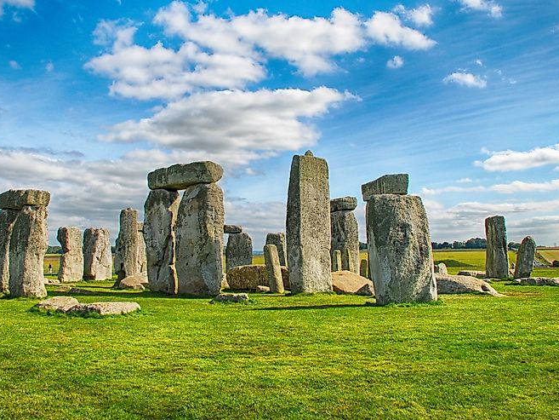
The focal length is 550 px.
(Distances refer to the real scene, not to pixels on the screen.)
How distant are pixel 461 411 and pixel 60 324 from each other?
6.72 meters

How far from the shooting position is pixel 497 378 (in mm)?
5391

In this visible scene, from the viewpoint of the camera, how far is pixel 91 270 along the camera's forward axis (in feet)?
85.6

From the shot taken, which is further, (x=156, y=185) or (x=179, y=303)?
(x=156, y=185)

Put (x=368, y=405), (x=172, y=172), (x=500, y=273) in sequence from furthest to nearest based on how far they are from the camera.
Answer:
(x=500, y=273) → (x=172, y=172) → (x=368, y=405)

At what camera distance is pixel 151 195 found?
727 inches

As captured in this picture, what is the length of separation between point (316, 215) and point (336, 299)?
3.01 metres

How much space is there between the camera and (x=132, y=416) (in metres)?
4.45

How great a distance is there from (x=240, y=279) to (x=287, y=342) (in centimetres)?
1084

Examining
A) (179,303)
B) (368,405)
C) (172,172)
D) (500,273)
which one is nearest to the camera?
(368,405)

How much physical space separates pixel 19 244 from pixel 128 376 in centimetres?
911

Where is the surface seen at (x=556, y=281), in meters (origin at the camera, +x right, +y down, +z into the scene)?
(8.82, 2.28, 17.70)

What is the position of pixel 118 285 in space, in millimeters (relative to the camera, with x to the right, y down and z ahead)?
(-5859, 2760, 19908)

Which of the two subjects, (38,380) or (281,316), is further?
(281,316)

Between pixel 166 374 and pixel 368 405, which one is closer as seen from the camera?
pixel 368 405

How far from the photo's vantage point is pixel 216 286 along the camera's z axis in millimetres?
15862

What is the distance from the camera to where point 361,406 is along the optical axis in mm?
4598

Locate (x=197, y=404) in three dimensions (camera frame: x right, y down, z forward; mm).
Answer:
(-701, 1665, 4704)

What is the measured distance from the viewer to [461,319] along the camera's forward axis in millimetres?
9122

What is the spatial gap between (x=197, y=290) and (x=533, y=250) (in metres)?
14.7

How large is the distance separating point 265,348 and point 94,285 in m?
16.0

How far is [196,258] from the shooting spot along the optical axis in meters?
16.2

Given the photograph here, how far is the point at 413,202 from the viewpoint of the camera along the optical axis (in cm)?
1178
